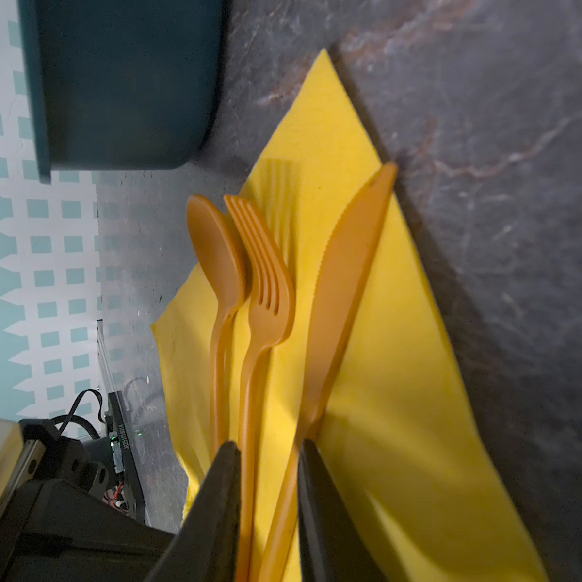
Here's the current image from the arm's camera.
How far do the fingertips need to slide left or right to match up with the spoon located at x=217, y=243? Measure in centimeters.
1.7 centimeters to the left
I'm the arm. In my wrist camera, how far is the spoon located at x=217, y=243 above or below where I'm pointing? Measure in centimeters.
4.5 centimeters up
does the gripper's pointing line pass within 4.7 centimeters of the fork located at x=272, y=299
yes
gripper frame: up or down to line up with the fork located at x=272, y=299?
up
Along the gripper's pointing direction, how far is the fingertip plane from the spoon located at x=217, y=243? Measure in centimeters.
5.0 centimeters
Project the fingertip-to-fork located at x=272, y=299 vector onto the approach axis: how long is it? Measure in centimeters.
3.1 centimeters
